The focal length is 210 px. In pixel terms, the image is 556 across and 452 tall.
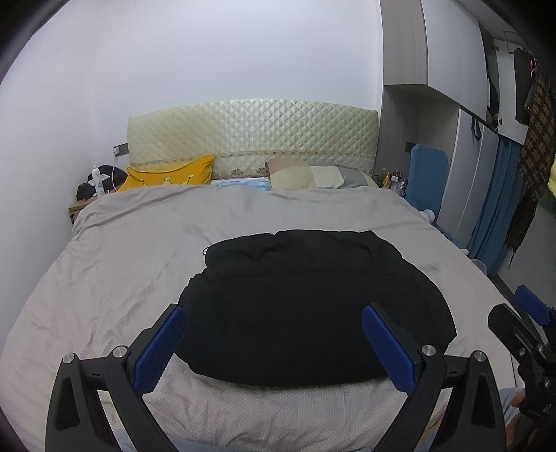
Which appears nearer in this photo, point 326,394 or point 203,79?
point 326,394

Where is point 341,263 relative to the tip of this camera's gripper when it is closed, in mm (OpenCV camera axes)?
(124, 6, 256)

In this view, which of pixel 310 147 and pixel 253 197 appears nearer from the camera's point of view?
pixel 253 197

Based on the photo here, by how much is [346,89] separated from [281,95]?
1.491ft

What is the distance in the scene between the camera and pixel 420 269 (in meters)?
0.57

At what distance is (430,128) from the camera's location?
1069 mm

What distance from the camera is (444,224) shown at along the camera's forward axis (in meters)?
1.20

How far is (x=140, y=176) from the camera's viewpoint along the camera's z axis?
1.07 m

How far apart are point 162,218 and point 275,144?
82.4 centimetres

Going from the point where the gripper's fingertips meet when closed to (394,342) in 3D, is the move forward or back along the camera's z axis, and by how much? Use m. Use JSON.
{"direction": "back", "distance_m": 0.054}

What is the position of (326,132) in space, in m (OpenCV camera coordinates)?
(0.326, -0.699, 1.221)

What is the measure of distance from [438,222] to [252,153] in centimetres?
134.4

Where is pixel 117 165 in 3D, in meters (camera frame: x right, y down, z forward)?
(-1.194, -0.578, 1.226)

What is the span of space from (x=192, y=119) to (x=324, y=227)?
102.5 centimetres

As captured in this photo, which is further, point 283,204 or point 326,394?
point 283,204

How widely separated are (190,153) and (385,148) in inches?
52.90

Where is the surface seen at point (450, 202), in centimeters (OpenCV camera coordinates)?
(122.3, -27.2, 111.4)

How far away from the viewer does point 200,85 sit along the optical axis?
1029 millimetres

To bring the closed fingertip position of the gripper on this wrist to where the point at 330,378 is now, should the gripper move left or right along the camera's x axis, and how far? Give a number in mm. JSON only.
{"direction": "right", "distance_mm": 91}

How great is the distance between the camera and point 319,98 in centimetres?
116.4

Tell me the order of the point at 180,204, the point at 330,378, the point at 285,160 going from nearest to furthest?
the point at 330,378, the point at 180,204, the point at 285,160

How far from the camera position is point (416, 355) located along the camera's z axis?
0.06m

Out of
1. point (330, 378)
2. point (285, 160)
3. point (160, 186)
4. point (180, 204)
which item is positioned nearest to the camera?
point (330, 378)

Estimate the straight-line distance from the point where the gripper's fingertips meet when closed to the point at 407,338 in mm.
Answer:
81

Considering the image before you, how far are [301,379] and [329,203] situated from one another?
2.538ft

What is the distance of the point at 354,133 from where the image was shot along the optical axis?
4.043 ft

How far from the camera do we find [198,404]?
27.6 cm
